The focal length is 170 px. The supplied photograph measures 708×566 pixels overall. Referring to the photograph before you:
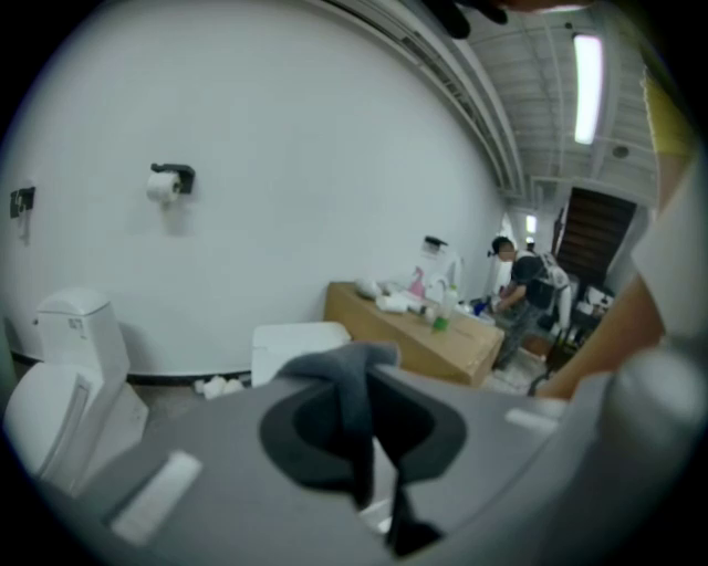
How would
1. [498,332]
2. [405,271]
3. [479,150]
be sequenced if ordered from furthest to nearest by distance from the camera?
[479,150], [405,271], [498,332]

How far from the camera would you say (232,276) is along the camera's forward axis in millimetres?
667

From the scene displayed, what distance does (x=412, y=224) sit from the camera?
120.4 centimetres

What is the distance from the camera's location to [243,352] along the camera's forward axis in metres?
0.79

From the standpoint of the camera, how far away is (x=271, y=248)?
0.73 metres

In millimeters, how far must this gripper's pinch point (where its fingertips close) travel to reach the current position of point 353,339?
629

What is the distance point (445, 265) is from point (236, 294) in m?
1.84

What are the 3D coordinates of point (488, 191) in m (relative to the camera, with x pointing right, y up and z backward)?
(2.047, 1.416, -1.954)

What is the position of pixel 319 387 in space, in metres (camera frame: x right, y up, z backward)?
(-0.017, -0.050, -0.072)

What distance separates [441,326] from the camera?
61.4 centimetres

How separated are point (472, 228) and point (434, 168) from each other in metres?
1.16

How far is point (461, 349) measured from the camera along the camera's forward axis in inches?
18.33

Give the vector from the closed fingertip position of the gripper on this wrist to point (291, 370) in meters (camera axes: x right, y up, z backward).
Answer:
(-0.044, 0.004, 0.024)

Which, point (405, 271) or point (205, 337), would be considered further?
point (405, 271)

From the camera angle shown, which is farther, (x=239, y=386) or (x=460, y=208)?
(x=460, y=208)

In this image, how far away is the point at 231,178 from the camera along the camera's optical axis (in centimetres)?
54.0

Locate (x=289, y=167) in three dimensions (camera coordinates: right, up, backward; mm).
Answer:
(-301, 542, -653)

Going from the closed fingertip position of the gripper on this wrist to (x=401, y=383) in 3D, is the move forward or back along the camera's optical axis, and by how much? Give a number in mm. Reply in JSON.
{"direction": "back", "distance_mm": 33}

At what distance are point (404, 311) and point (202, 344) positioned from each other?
3.296 feet

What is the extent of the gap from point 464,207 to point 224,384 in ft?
8.45

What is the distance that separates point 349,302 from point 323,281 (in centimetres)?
24.8

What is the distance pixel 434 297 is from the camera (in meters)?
1.16

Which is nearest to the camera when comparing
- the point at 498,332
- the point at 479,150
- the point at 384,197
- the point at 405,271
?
the point at 498,332

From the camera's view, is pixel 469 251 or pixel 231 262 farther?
pixel 469 251

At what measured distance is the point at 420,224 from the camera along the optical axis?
49.63 inches

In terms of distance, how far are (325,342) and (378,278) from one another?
65.9 cm

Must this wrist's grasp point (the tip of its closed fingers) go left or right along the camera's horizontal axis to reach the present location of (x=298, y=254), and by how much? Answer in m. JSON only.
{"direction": "left", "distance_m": 0.292}
